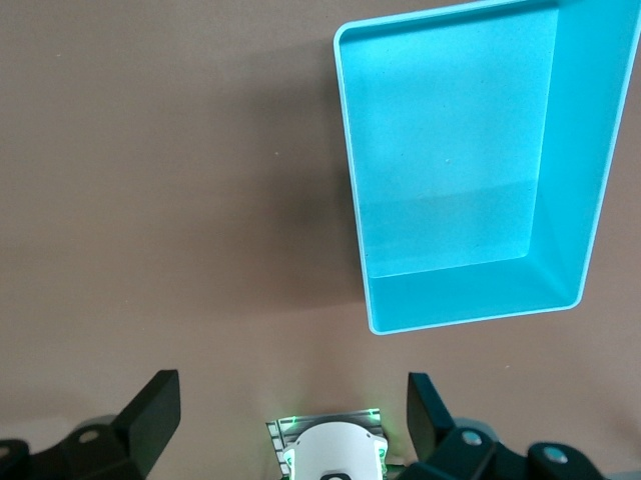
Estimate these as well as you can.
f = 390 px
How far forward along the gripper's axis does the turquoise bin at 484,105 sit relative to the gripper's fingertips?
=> 27.9 cm
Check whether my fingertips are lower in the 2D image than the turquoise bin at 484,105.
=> yes
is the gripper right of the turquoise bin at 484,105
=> no
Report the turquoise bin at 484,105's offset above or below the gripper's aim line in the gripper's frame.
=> 17.8 cm up
